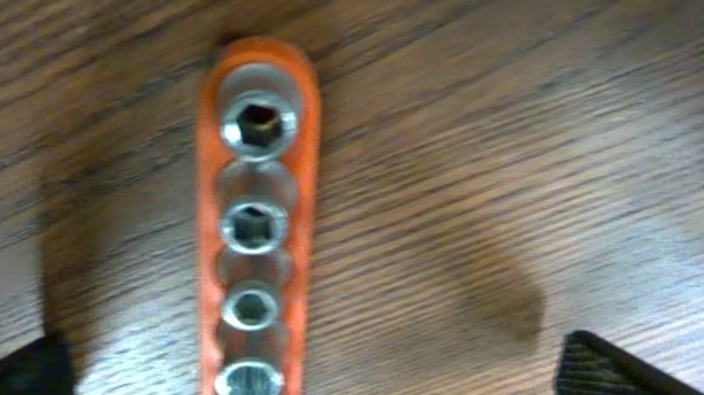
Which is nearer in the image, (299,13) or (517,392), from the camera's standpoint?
(299,13)

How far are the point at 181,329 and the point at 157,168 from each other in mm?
32

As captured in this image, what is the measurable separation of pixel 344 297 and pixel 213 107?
0.044m

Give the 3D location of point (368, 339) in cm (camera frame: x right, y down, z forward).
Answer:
(0.3, 2.7, 10.1)

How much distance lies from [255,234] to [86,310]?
45mm

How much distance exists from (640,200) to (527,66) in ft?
0.109

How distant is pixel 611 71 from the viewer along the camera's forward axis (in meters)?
0.083

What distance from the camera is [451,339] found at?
103 mm

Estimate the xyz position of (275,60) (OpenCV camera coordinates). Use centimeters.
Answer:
(-1.0, -1.7, 6.5)

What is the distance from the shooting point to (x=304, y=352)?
9.9 centimetres

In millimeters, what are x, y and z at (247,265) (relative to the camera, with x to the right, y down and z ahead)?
(-14, 9, 72)

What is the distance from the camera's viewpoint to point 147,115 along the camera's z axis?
78mm

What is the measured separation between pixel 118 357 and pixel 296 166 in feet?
0.179

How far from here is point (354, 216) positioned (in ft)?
0.292

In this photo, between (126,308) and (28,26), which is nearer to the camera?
(28,26)

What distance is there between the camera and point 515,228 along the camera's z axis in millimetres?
93

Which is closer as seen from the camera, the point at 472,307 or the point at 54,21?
the point at 54,21

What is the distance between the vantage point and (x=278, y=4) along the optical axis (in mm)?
73

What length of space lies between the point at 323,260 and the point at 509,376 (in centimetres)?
4.7

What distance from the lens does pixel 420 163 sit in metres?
0.086

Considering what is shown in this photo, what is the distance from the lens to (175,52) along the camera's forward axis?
2.92 inches
